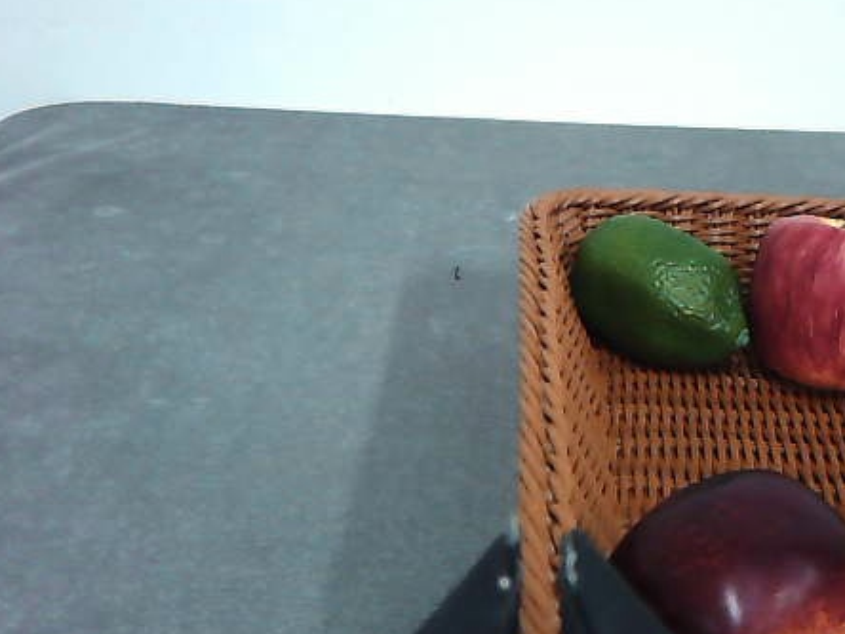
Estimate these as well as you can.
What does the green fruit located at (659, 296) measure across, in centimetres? Approx. 6 centimetres
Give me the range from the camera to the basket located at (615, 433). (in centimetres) Approx. 34 centimetres
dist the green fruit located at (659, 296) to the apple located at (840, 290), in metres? Approx. 0.07 metres
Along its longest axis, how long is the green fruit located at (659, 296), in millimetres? Approx. 80 millimetres
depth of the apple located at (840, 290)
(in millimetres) Approx. 331 millimetres
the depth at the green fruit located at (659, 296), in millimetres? Approx. 352 millimetres
